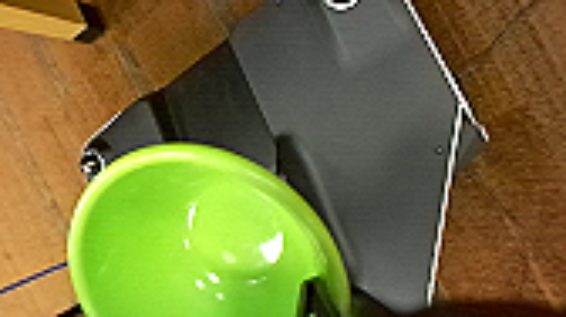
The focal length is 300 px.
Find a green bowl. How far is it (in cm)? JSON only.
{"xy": [203, 231], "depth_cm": 15.7}
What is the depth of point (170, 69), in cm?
82.3
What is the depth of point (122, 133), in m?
0.559
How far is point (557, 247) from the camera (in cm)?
61.0
